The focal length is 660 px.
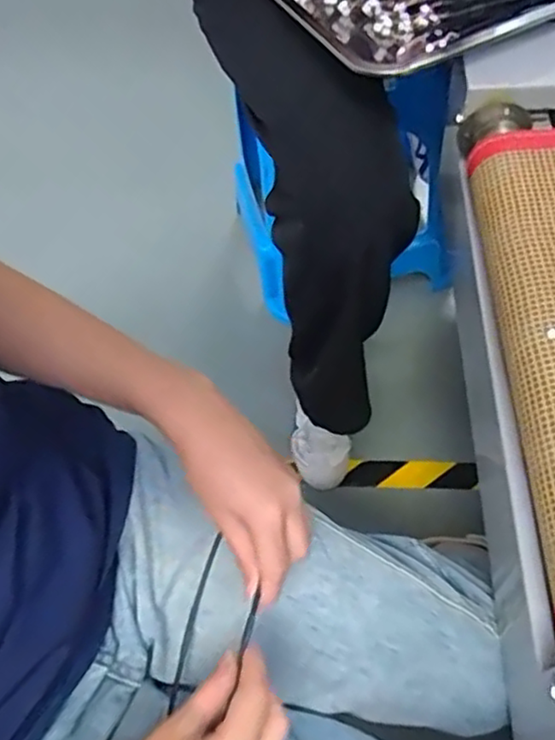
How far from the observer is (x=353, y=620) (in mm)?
473

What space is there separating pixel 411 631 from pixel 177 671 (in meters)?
0.170

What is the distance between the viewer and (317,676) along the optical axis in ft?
1.528

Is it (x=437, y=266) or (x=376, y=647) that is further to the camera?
(x=437, y=266)

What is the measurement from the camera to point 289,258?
2.469 feet

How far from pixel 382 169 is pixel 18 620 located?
18.78 inches

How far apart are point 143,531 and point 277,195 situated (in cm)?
40.7

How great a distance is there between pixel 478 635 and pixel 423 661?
53mm

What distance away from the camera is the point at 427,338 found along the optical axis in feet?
3.791

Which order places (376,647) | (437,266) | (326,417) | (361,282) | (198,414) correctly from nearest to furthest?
(198,414) → (376,647) → (361,282) → (326,417) → (437,266)

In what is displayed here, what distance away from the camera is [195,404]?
1.343 feet

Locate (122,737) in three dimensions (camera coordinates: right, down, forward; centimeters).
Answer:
(-9.6, 23.3, 42.5)

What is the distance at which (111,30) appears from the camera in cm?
207.9

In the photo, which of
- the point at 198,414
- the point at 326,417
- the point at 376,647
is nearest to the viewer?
the point at 198,414

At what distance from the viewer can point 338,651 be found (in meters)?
0.465

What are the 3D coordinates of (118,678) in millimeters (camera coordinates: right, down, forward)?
(-101, 199, 433)

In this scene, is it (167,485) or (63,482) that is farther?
(167,485)

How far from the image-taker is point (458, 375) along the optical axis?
1.141 meters

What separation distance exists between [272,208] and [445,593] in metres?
0.433

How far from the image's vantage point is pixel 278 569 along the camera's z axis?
39.2 cm

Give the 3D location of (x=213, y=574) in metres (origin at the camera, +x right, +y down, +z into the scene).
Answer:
(-0.043, 0.144, 0.468)

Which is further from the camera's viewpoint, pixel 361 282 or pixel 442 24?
pixel 361 282

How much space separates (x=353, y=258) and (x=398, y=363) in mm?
520
